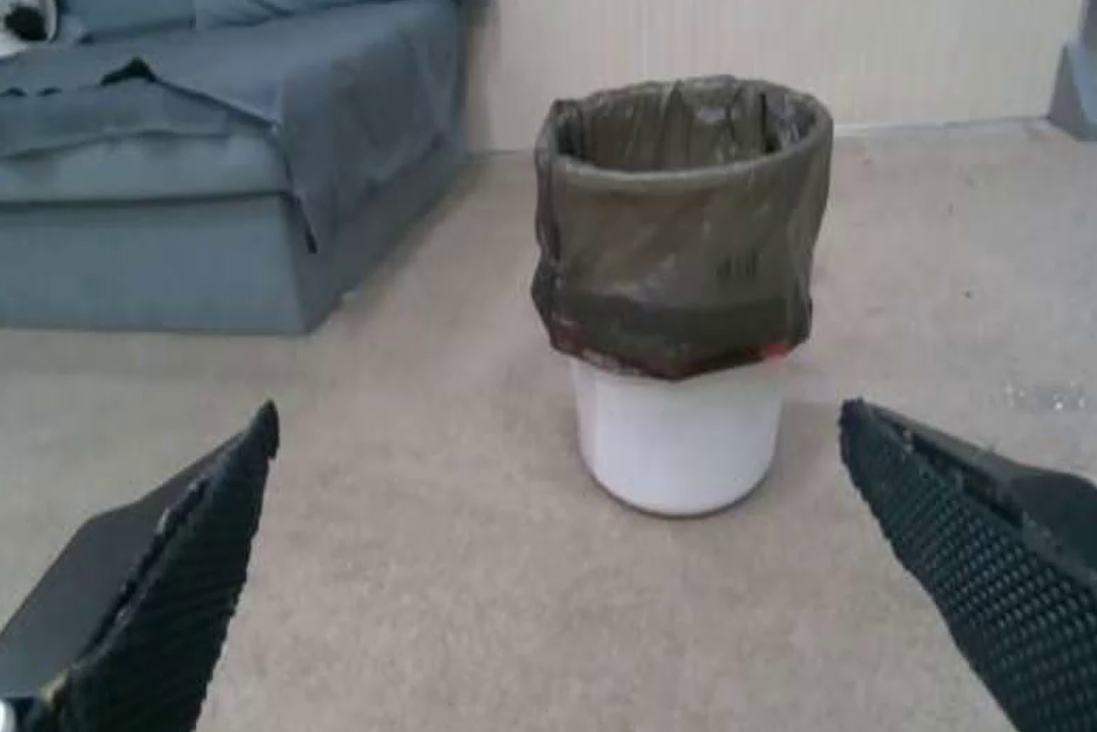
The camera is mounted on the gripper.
Prompt: More than 40 centimetres wide: is that true of the trash bin located at x=682, y=191?
Response: No.

Prompt: depth from camera for the trash bin located at x=682, y=191
Response: 51.4 centimetres.

